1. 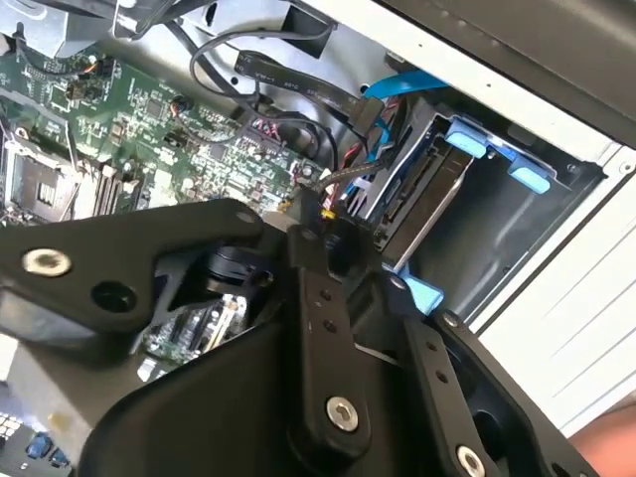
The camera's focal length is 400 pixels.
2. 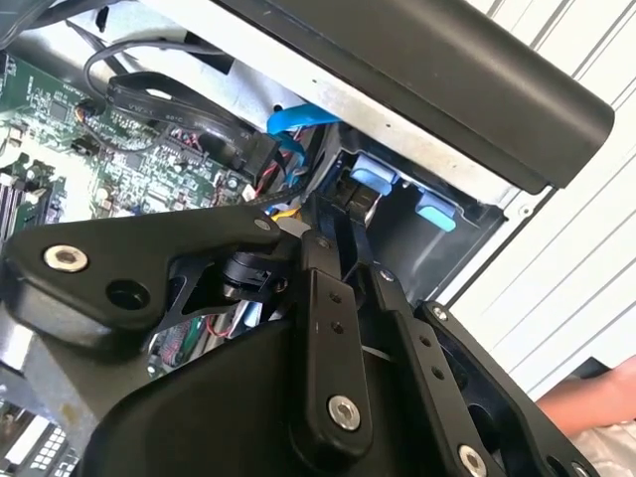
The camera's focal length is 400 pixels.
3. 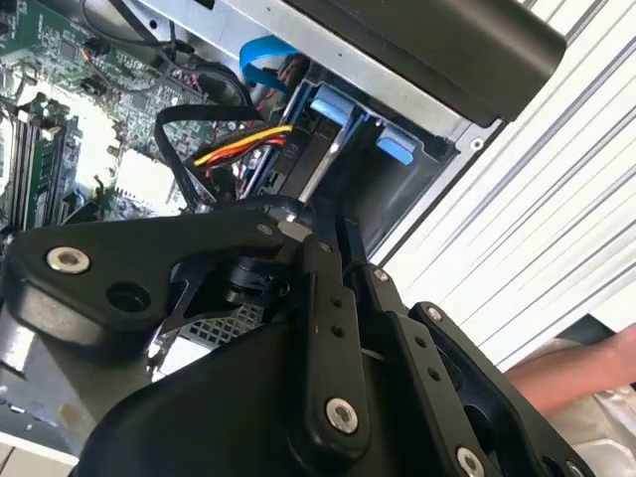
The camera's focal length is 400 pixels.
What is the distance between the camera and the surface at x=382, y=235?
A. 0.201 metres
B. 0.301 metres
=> A
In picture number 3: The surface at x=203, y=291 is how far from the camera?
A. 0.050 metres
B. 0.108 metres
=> B
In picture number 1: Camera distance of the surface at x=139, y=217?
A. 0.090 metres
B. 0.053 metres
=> A
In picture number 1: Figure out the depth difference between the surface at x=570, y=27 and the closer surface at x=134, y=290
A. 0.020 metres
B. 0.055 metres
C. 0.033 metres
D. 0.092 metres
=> B
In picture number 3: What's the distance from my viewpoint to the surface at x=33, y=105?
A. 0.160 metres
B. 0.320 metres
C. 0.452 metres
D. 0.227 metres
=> B
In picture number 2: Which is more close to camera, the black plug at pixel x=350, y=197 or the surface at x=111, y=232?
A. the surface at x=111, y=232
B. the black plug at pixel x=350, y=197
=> A
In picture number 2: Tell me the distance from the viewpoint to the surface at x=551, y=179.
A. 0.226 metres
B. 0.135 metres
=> B
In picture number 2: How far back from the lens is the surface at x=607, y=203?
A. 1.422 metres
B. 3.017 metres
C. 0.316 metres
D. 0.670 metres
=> C
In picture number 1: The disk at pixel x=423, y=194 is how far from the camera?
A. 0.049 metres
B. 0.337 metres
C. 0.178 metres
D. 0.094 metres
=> C
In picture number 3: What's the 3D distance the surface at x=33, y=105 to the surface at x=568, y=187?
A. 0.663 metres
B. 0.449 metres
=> B
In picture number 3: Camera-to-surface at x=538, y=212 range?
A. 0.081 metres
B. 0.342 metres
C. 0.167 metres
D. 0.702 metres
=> B
